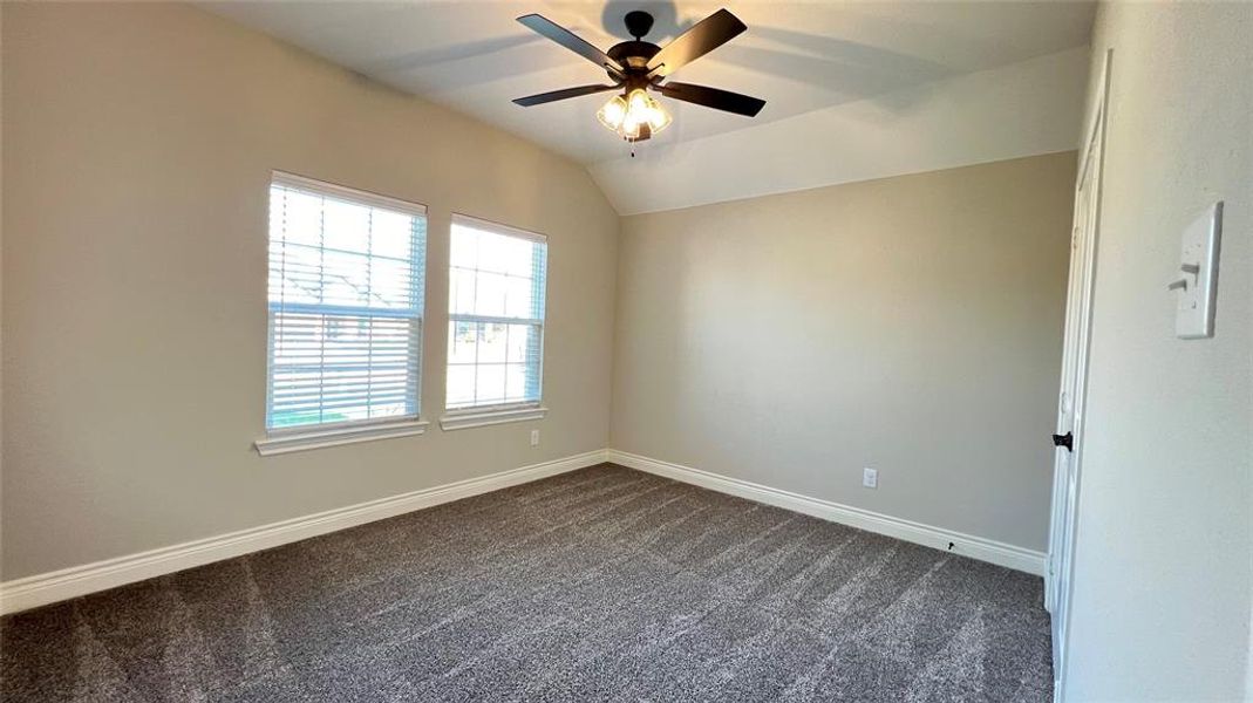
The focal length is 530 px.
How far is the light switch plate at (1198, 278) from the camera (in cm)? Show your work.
Edge pixels: (1211, 203), (1202, 338)
Actual size: about 13.9 cm
Size in pixels = sqrt((1211 - 1202)^2 + (338 - 203)^2) = 135 px
Depth = focal length * actual size / size in pixels = 530 * 13.9 / 135 = 54.6 cm
